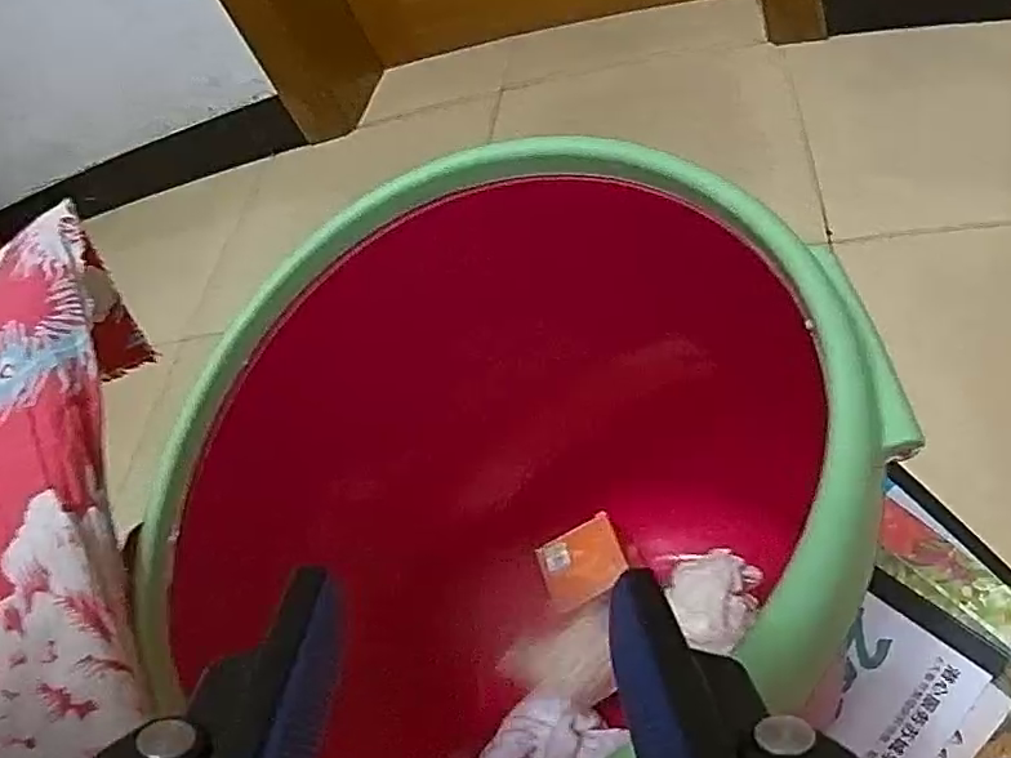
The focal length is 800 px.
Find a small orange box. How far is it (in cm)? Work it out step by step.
Location: (588, 558)
Endpoints: (545, 585), (623, 541)
Apparent size = √((623 - 545)² + (585 - 541)²) = 90 px
Physical size ≈ 4.7 cm
Depth = focal length × physical size / apparent size = 800 × 4.7 / 90 = 41.8 cm
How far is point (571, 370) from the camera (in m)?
0.358
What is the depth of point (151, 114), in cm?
151.5
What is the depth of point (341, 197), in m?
1.356
